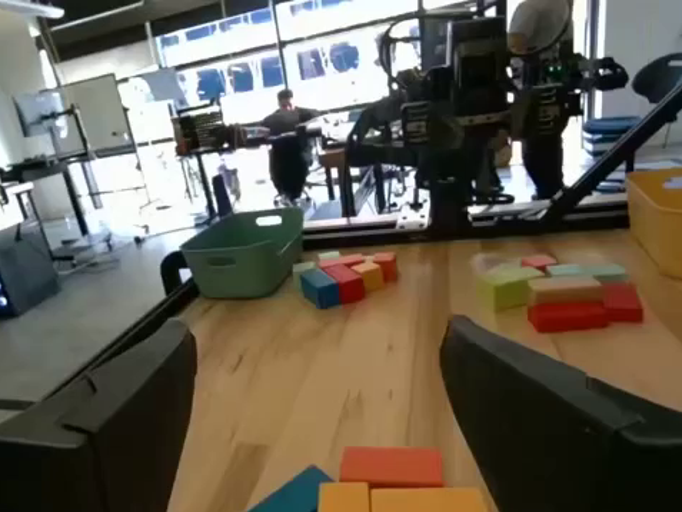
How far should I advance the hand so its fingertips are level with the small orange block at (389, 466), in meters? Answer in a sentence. To be level with the small orange block at (389, 466), the gripper must still advance 0.127 m.
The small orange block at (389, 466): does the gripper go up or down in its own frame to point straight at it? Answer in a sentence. For pointing at the small orange block at (389, 466), the required vertical shift in the tool frame is down.
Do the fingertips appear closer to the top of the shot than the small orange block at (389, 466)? Yes.
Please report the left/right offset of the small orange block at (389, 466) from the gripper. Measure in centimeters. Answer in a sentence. Relative to the jaws, the side-to-side position of the small orange block at (389, 466) is 6.0 cm right.
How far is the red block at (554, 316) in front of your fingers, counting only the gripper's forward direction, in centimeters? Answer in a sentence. In the gripper's forward direction, the gap from the tips to the red block at (554, 316) measures 28.0 cm.
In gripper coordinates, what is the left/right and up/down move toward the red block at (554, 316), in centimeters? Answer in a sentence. In the gripper's frame, pointing the fingers straight at the red block at (554, 316) calls for a shift of 24.3 cm right and 13.4 cm down.
